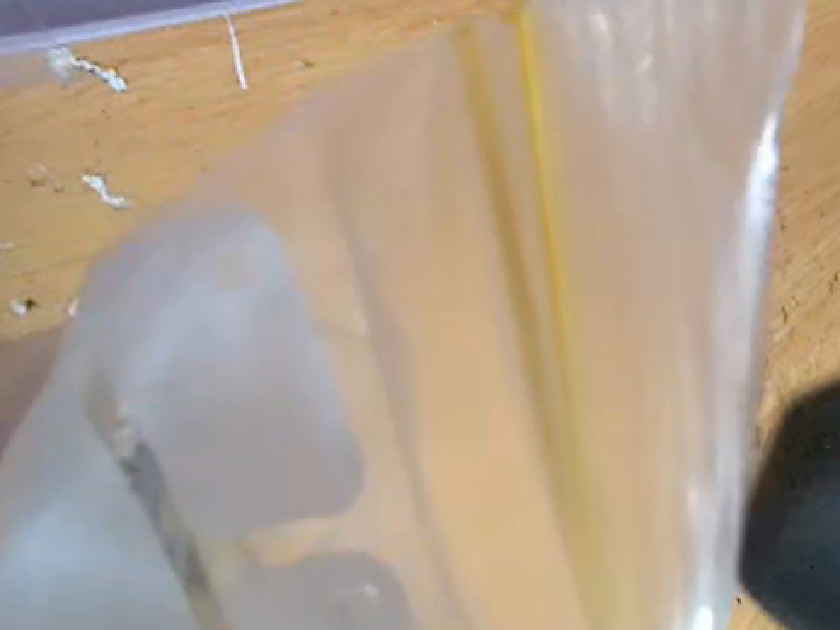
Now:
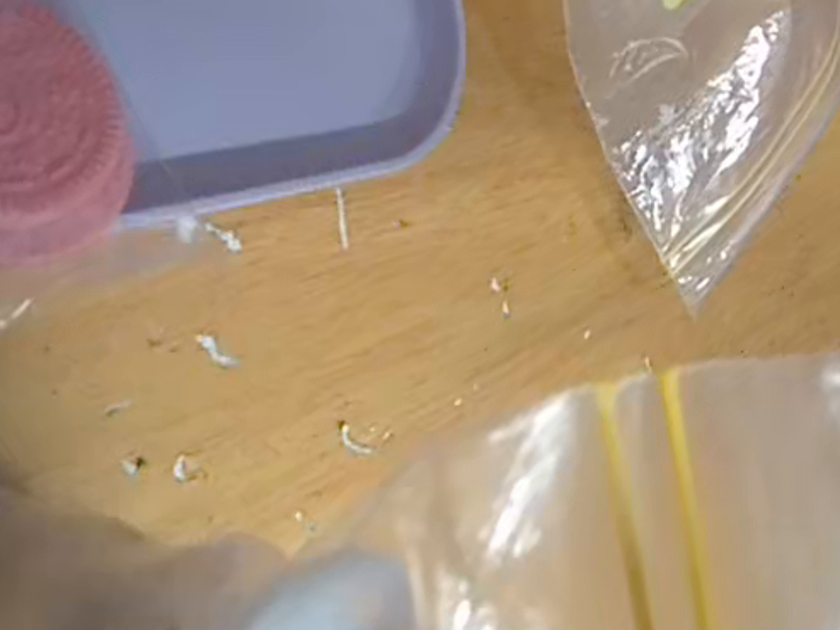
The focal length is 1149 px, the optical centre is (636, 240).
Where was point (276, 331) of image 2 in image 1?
[173, 172]
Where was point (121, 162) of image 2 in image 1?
out of view
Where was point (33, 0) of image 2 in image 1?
out of view
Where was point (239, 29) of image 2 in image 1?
out of view
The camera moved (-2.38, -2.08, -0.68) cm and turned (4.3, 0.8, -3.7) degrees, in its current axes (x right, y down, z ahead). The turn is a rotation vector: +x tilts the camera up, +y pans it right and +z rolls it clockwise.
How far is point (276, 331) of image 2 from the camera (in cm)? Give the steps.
Same point in image 1: (173, 172)
Lens distortion: small
With the camera's turn undone = (173, 172) rotated by (-4.3, -0.8, 3.7) degrees = (158, 228)
Shift in x = 158 − 276 = -118 px
Pixels from centre = 158 − 636 = -478 px
Depth = (focal length × move right − pixels from centre × move ahead) / shift = (1149 × (-2.38) − (-478) × (-0.68)) / (-118) = (-2734.62 − 325.04) / (-118) = -3059.66 / (-118) = 25.9 cm
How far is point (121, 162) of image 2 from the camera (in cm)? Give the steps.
Same point in image 1: out of view, so can't triangulate
Depth by eye ≈ 20.5 cm
